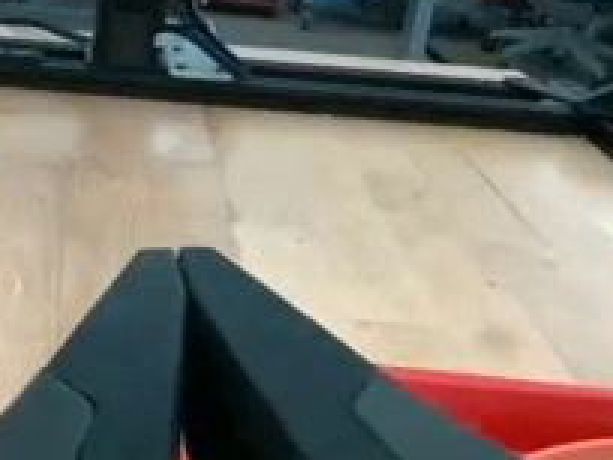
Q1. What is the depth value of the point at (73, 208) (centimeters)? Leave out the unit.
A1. 54

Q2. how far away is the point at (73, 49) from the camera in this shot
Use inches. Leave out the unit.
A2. 30

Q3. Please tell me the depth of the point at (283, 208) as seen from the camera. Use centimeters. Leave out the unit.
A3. 60

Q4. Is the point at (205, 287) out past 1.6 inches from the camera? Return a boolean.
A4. true

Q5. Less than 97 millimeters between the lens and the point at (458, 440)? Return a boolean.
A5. true

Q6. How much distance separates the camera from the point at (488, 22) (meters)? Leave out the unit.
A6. 4.27

